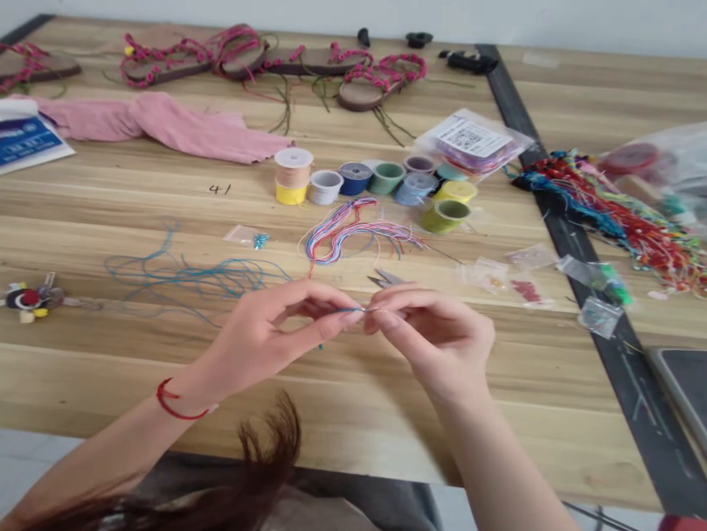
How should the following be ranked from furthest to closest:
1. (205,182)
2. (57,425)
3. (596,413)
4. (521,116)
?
(521,116), (205,182), (596,413), (57,425)

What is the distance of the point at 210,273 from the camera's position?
0.317 metres

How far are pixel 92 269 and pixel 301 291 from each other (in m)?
0.320

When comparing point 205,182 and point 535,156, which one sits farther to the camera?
point 535,156

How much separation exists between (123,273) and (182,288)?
87 millimetres

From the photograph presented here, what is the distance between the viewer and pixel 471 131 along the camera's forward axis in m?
0.402

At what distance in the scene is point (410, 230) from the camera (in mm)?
434

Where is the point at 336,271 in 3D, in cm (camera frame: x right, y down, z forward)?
(-2.4, 1.0, 36.3)

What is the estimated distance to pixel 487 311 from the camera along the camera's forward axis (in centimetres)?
38.0

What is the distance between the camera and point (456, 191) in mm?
450

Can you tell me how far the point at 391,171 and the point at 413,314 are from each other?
1.062 feet

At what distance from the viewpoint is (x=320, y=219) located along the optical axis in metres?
0.411

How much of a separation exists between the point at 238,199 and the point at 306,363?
0.320m

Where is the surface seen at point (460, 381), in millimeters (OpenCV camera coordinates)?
(67, 101, 194)

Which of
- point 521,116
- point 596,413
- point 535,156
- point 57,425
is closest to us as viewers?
point 57,425

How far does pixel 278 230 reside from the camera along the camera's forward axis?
0.380 m

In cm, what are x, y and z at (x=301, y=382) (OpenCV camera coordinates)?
(-5.2, 15.9, 26.5)

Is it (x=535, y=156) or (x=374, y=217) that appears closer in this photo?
(x=374, y=217)

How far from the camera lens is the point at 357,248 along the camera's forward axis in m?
0.392

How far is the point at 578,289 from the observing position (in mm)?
438

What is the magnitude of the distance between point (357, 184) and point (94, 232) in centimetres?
39.0

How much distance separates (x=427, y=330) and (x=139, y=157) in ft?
1.803

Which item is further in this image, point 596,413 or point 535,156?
point 535,156
